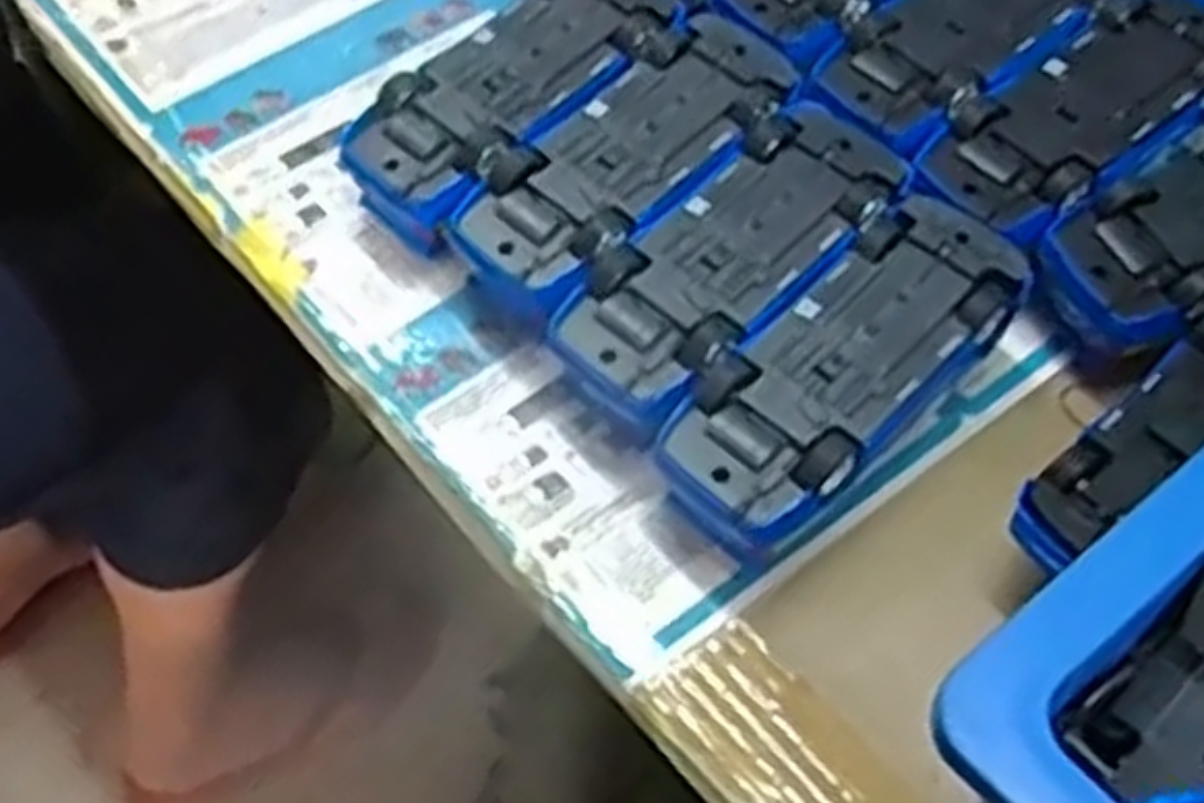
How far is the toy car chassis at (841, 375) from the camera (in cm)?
45.6
